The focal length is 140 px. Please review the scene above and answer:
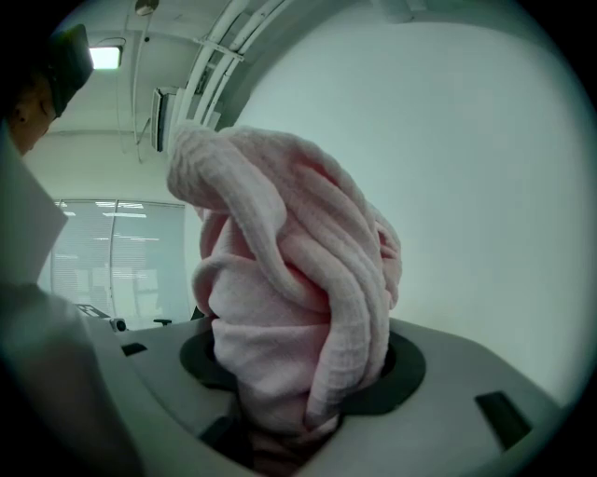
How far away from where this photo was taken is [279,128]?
1.669ft

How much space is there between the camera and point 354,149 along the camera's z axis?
0.936 feet

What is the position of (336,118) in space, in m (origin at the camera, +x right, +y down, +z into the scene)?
(0.101, -0.335, 0.317)

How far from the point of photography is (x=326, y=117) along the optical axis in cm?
34.1

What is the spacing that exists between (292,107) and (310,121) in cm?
18.1

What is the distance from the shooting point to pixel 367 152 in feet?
0.871

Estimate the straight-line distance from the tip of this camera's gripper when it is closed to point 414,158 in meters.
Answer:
0.313

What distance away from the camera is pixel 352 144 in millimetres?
290

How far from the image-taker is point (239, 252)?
68 mm

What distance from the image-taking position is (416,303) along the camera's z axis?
19.6 cm

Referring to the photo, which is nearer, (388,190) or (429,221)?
(429,221)

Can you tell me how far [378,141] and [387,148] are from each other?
3.0 centimetres

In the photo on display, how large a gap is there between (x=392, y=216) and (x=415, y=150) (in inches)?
5.47

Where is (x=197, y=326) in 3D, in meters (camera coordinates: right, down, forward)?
(-0.059, 0.051, 0.063)

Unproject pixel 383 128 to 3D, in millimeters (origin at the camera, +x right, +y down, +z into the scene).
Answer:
(182, -241, 233)

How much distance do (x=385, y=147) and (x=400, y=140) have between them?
0.114ft

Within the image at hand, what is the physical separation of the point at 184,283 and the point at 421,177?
8.140ft

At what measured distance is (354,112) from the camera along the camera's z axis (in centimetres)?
27.7

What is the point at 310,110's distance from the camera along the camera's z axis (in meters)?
0.386

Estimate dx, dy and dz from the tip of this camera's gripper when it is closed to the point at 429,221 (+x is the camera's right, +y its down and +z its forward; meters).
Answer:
(0.226, -0.083, 0.082)

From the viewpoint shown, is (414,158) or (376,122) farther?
(376,122)

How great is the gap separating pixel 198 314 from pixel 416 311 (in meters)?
2.080
